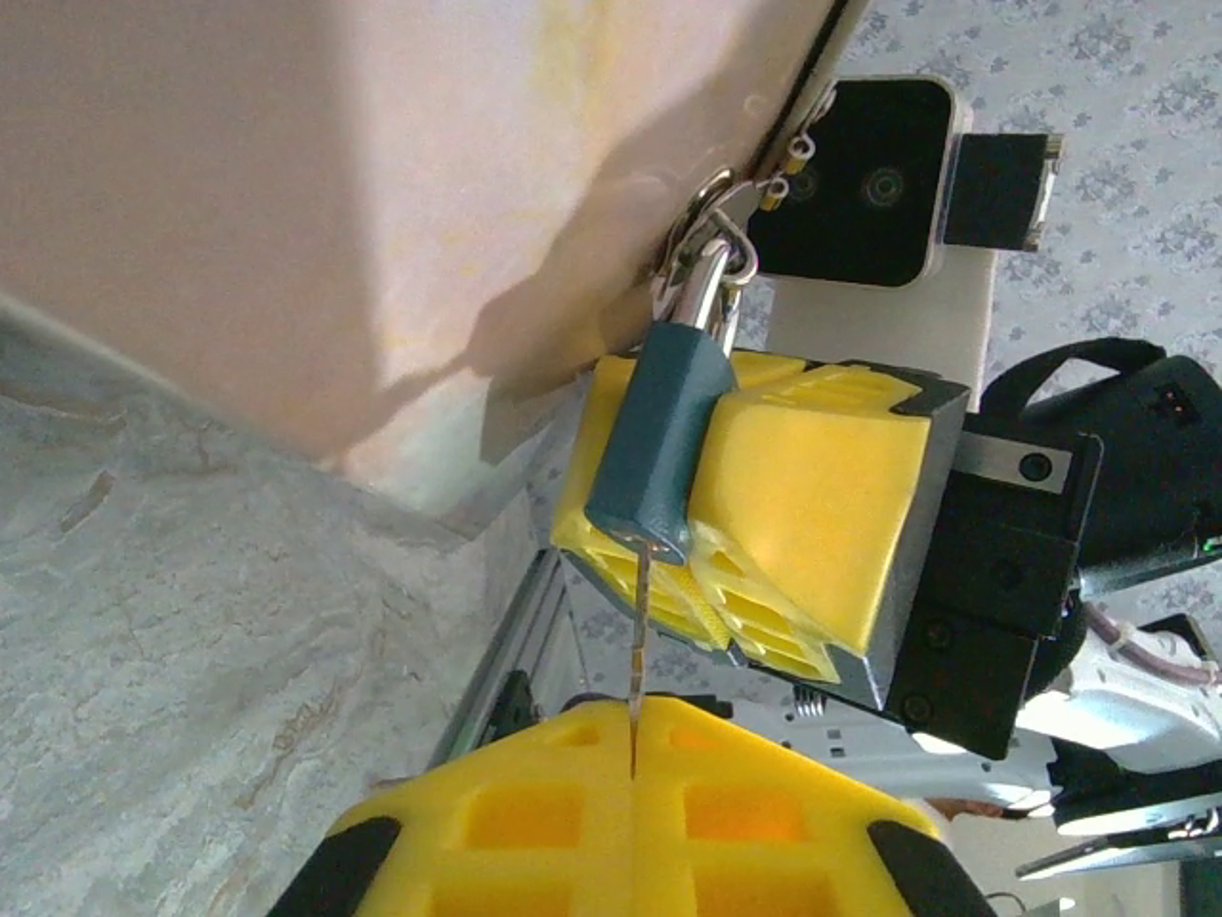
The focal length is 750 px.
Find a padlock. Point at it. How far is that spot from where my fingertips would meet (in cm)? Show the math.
Where the fingertips would meet: pixel (630, 741), depth ≈ 9.3 cm
Padlock: pixel (680, 377), depth ≈ 9.1 cm
Forward = object depth − fingertip depth = 9.1 − 9.3 = -0.2 cm
Right of the fingertips ≈ 0.6 cm
Down from the fingertips ≈ -4.5 cm
Total distance = √(forward² + right² + down²) = √((-0.2)² + 0.6² + (-4.5)²) = 4.5 cm
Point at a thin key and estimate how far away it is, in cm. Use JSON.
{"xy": [642, 553], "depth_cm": 9.6}
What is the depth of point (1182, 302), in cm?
66.7
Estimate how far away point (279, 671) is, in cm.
28.2
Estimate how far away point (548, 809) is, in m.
0.071
